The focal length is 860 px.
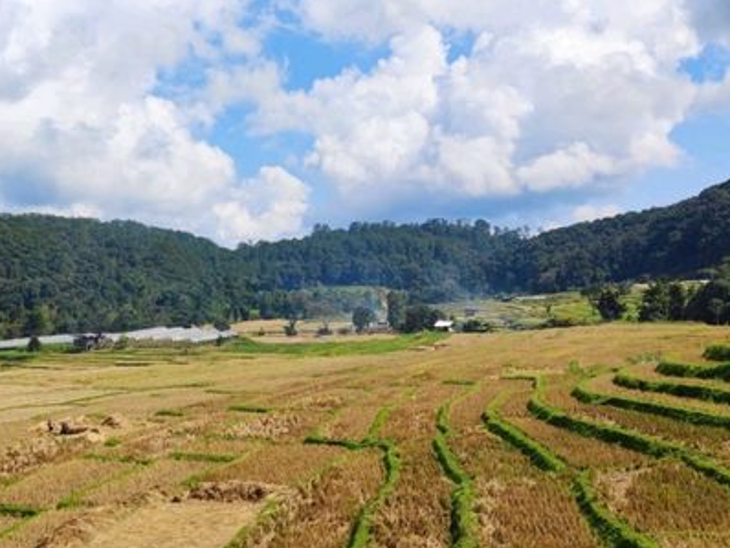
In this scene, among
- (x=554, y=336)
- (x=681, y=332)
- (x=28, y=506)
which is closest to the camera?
(x=28, y=506)

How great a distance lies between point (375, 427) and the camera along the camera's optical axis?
32.5 m

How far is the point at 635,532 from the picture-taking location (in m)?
16.8

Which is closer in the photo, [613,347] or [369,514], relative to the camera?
[369,514]

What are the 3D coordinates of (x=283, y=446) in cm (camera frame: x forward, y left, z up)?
(3088, 292, -614)

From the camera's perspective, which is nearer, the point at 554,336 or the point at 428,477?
the point at 428,477

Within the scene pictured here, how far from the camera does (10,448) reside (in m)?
34.3

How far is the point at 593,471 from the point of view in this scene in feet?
72.4

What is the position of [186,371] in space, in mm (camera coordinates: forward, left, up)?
(77719, 16197, -8799)

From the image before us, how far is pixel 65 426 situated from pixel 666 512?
27.3 metres

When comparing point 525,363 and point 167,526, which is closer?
point 167,526

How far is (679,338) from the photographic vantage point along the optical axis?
5511 centimetres

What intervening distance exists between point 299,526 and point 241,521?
2101 millimetres

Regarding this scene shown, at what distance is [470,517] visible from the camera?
18995mm

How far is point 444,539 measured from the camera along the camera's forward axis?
1828 centimetres

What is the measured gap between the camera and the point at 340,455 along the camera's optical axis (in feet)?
91.8

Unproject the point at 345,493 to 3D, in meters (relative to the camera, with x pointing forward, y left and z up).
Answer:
(22.54, 0.51, -5.69)

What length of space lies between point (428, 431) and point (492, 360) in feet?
87.4

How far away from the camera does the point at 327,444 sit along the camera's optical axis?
1207 inches

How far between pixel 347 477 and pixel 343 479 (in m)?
0.23

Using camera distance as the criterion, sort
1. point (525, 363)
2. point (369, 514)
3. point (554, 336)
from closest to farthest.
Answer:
point (369, 514)
point (525, 363)
point (554, 336)

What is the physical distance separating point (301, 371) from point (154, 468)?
1566 inches

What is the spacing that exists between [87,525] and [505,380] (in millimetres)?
27065
